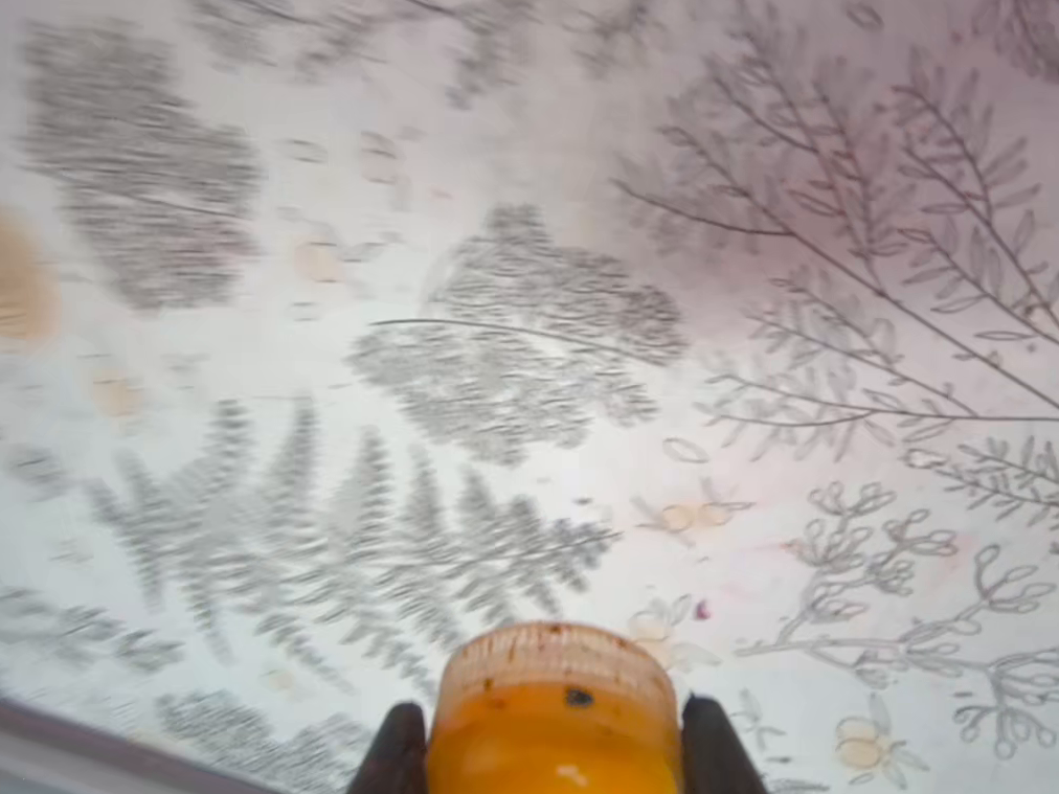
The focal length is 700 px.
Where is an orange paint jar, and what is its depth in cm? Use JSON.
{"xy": [558, 719], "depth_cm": 7.9}
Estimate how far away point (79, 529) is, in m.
0.194
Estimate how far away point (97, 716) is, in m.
0.241
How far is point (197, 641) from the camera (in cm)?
21.4
